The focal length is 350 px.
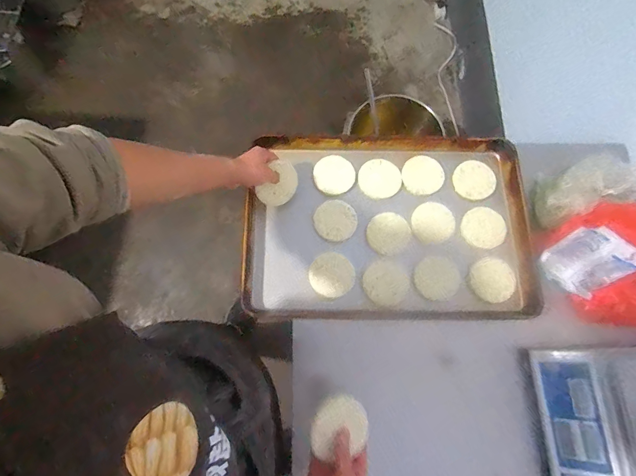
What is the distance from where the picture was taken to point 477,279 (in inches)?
30.05

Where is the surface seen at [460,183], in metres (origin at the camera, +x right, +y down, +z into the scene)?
(0.326, -0.126, 0.820)

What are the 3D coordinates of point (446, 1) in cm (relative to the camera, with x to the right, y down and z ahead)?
(72.7, -134.4, 199.0)

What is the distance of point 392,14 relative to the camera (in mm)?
1996

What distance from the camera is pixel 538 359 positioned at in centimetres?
72.5

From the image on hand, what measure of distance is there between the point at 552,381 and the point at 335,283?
453 mm

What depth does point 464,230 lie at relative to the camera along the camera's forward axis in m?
0.794

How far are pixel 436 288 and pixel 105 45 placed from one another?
2.213m

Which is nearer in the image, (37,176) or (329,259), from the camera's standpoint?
(37,176)

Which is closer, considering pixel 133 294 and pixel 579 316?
pixel 579 316

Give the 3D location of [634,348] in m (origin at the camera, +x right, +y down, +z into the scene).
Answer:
(0.625, 0.217, 0.728)

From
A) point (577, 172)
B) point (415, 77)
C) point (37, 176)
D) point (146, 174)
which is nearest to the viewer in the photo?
point (37, 176)

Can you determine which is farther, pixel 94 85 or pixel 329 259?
pixel 94 85

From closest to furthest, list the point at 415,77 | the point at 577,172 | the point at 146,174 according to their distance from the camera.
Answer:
the point at 146,174 < the point at 577,172 < the point at 415,77

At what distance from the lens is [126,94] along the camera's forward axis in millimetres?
2011

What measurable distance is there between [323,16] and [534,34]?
1.094 meters

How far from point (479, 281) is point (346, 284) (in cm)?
28.2

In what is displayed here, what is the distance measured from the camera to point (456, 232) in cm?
79.3

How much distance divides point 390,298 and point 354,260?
0.109 m

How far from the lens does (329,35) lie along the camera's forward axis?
2032 millimetres

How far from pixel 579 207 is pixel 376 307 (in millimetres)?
463

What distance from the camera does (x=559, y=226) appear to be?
76.8cm

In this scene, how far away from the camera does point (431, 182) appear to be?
818 mm
